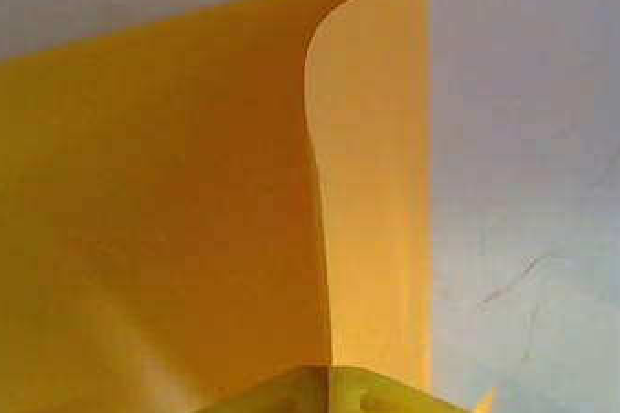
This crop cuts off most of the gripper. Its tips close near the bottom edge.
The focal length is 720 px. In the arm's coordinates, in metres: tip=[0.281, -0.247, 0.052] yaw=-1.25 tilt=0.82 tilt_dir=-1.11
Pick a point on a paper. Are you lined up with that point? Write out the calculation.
Paper: pixel (176, 207)
Where the gripper would land if lowered straight down: (168, 304)
Error right in the picture ≈ 0.003 m
Error up in the picture ≈ 0.016 m
Picture right, in the arm's axes = (cos(yaw), sin(yaw)) = (cos(-1.25), sin(-1.25)) = (0.315, -0.949)
Picture up, in the arm's axes = (-sin(yaw), cos(yaw)) = (0.949, 0.315)
Move = error right × picture right + error up × picture up = 0.003 × (0.315, -0.949) + 0.016 × (0.949, 0.315) = (0.016, 0.002) m
Target = tip + move = (0.281, -0.247) + (0.016, 0.002) = (0.297, -0.245) m
Length of the move = √(0.016² + 0.002²) = 0.016 m
Lined up (within 0.02 m)? 0.016 < 0.02, so yes
